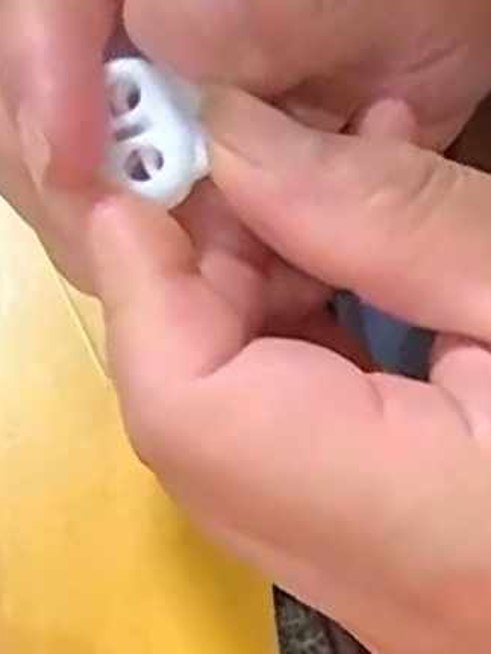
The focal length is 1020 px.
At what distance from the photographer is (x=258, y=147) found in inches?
5.23

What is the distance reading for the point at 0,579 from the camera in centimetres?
21.0

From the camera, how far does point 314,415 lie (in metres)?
0.116

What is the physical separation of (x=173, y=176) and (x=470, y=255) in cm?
4.1

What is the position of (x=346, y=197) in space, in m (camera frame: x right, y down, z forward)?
(0.013, -0.017, 0.130)

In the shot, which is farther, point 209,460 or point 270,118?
point 270,118

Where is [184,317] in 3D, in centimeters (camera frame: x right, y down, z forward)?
(-0.7, -0.1, 12.4)

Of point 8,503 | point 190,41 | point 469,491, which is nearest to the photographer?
point 469,491

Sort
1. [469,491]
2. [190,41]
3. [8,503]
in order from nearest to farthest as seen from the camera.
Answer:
[469,491]
[190,41]
[8,503]

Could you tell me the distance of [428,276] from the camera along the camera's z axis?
0.128 meters

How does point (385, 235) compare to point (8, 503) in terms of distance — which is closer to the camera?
point (385, 235)

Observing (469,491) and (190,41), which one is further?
(190,41)

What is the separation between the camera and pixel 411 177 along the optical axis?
0.432 ft

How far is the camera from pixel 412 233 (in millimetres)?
129

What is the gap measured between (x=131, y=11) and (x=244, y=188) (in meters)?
0.030

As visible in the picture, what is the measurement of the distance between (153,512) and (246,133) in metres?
0.109

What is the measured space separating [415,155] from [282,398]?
0.129 feet

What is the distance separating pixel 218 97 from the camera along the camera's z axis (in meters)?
0.134

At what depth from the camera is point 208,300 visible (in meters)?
0.126

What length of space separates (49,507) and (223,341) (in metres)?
0.114

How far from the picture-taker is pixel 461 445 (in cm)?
11.5

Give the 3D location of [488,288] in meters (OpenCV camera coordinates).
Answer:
(0.031, -0.005, 0.128)
